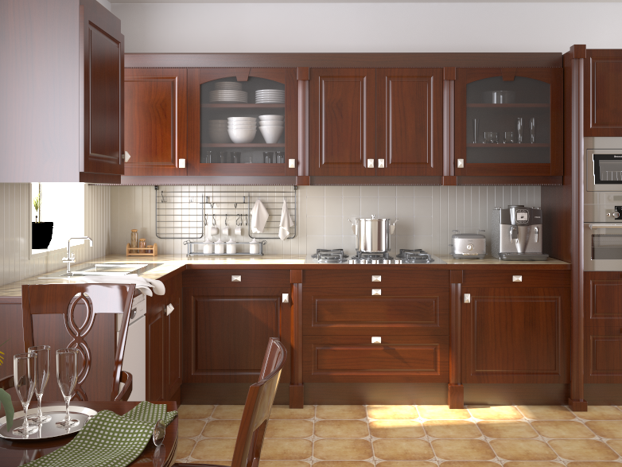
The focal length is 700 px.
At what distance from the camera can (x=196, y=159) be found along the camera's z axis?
411cm

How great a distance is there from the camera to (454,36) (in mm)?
4476

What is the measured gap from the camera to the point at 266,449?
3.39 metres

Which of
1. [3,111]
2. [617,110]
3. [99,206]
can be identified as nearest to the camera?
[3,111]

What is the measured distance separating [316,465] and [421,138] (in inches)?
75.2

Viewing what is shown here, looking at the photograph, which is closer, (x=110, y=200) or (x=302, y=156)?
(x=302, y=156)

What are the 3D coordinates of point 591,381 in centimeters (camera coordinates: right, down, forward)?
(159, 84, 401)

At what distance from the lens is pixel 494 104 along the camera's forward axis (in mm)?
4044

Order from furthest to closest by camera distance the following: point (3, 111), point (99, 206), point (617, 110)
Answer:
point (99, 206), point (617, 110), point (3, 111)

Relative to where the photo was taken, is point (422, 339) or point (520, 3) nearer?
point (422, 339)

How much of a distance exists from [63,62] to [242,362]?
2002mm

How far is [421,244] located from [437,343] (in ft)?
2.55

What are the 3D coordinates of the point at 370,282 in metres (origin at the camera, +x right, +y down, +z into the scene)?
(0.34, 0.28, 4.00)

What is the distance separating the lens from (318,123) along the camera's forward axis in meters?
4.07

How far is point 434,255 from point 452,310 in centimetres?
54

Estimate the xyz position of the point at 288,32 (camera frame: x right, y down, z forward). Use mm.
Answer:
(-148, -1307, 4503)

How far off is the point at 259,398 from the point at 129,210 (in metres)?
3.73

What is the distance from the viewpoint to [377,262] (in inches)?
157

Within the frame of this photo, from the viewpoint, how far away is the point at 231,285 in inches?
159

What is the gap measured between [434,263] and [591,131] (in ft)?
3.81

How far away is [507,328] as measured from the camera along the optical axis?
400cm

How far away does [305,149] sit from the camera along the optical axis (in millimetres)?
4060

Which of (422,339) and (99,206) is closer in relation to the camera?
(422,339)
